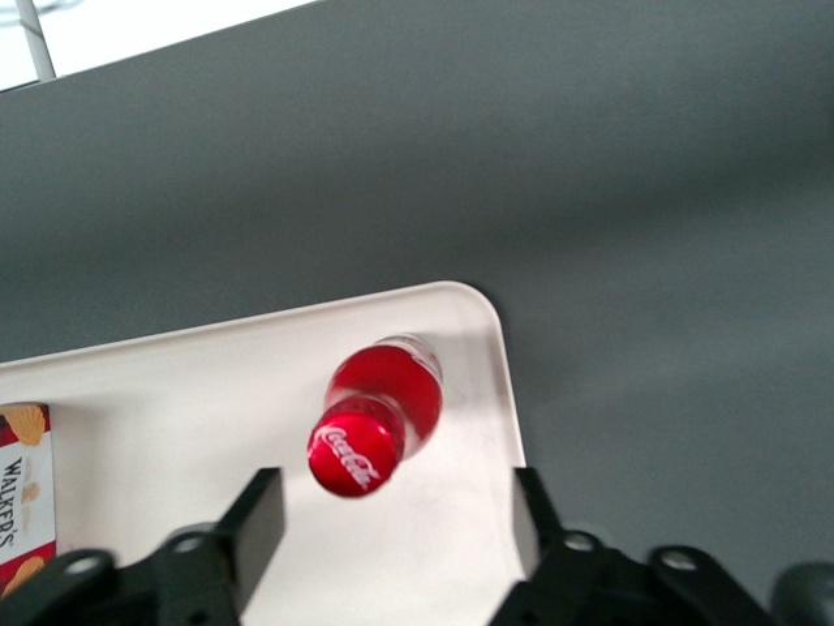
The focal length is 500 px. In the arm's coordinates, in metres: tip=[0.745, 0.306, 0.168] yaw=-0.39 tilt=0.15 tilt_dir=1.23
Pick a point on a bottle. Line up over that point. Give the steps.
Bottle: at (372, 420)
Going straight down, the gripper lands at: (392, 482)
Gap right in the picture: about -0.005 m
Gap up in the picture: about 0.021 m
Picture right, in the arm's axes = (cos(yaw), sin(yaw)) = (cos(-0.39), sin(-0.39)) = (0.925, -0.380)
Picture up, in the arm's axes = (-sin(yaw), cos(yaw)) = (0.380, 0.925)
Move = gap right * picture right + gap up * picture up = -0.005 * (0.925, -0.380) + 0.021 * (0.380, 0.925) = (0.003, 0.021) m
Goal = tip + move = (0.745, 0.306) + (0.003, 0.021) = (0.748, 0.327) m
Distance to move = sqrt(0.003^2 + 0.021^2) = 0.021 m
Lined up before moving (within 0.02 m)? 0.021 >= 0.02, so no
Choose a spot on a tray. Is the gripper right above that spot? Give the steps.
Tray: at (197, 393)
Going straight down, the gripper lands at: (392, 482)
Gap right in the picture: about -0.142 m
Gap up in the picture: about 0.008 m
Picture right, in the arm's axes = (cos(yaw), sin(yaw)) = (cos(-0.39), sin(-0.39)) = (0.925, -0.380)
Picture up, in the arm's axes = (-sin(yaw), cos(yaw)) = (0.380, 0.925)
Move = gap right * picture right + gap up * picture up = -0.142 * (0.925, -0.380) + 0.008 * (0.380, 0.925) = (-0.128, 0.061) m
Goal = tip + move = (0.745, 0.306) + (-0.128, 0.061) = (0.617, 0.367) m
Distance to move = sqrt((-0.128)^2 + 0.061^2) = 0.142 m
Lined up (within 0.02 m)? 0.142 >= 0.02, so no
